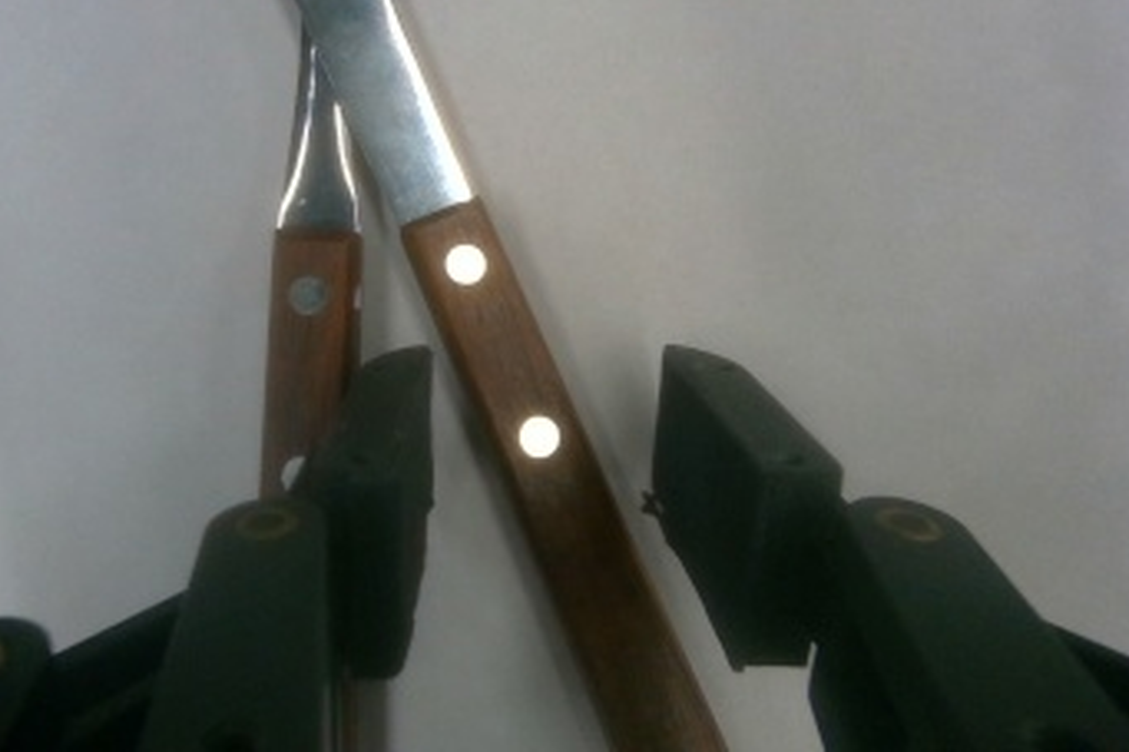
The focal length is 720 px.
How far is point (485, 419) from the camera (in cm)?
10.7
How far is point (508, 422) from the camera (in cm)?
10.7
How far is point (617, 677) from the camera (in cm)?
10.5
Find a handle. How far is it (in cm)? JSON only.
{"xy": [647, 694], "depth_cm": 10.5}
